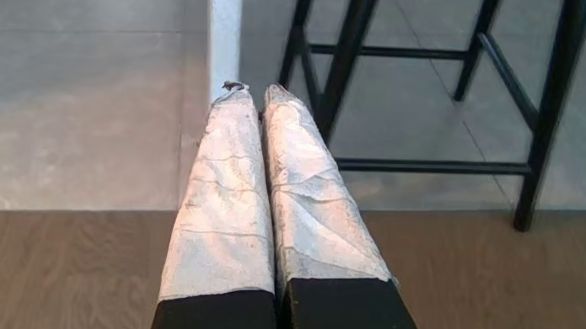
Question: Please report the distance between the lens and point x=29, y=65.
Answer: 49.3 inches

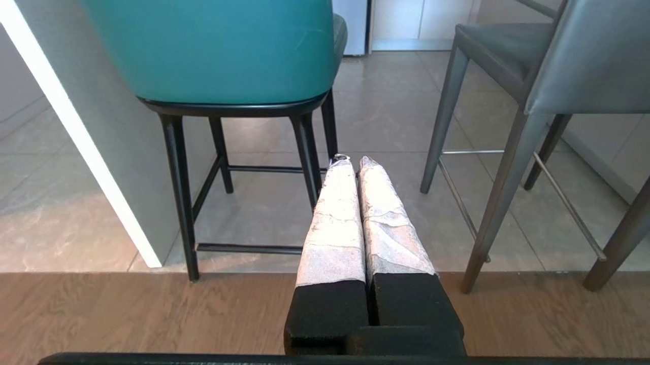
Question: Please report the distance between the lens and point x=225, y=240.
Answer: 42.1 inches

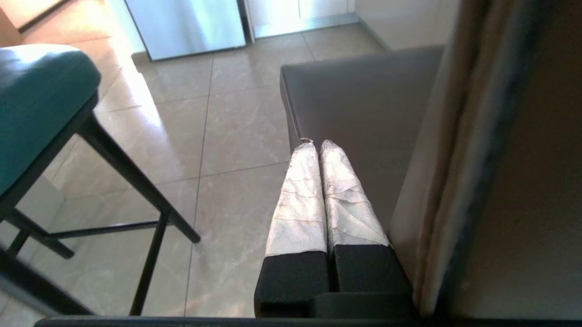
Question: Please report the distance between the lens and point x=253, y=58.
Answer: 72.3 inches

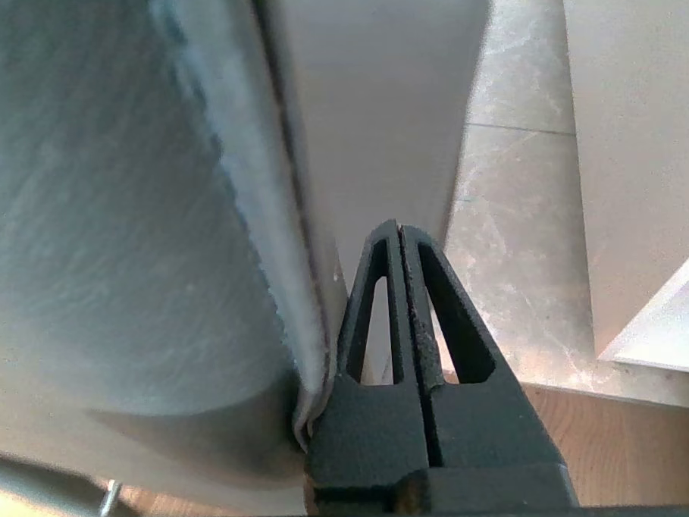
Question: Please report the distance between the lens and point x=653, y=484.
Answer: 26.7 inches

